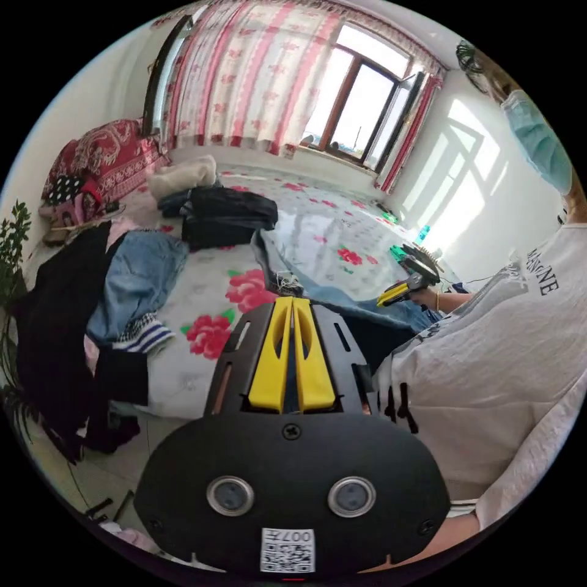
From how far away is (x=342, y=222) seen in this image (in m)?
1.097

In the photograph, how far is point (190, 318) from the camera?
39.3cm

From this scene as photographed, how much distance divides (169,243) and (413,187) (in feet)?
7.905

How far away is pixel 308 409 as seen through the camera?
0.198ft

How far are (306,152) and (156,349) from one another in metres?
1.991

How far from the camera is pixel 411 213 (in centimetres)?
162.6

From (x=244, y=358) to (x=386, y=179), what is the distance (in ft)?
8.124

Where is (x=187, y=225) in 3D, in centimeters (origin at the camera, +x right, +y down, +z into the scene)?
(-39.0, -26.4, 51.7)

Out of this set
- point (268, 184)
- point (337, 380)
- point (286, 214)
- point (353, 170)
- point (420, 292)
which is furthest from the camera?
point (353, 170)

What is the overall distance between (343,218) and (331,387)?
1321 mm

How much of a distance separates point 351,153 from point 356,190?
525mm

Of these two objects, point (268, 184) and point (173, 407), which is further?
point (268, 184)

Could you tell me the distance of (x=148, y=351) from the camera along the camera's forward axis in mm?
294

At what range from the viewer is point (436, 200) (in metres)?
1.272

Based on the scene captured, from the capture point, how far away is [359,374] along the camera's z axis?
0.070 m

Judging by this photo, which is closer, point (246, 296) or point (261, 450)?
point (261, 450)

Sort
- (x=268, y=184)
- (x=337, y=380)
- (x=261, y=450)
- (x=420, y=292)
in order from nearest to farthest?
(x=261, y=450) < (x=337, y=380) < (x=420, y=292) < (x=268, y=184)

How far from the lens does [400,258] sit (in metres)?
0.968

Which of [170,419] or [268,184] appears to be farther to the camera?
[268,184]

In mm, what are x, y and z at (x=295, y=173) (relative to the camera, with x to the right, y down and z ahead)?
(-4, -1357, 1580)

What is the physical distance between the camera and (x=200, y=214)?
51.0cm

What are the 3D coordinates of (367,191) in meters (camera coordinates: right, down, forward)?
(0.943, -1.391, 1.874)

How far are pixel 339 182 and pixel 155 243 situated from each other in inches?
79.96
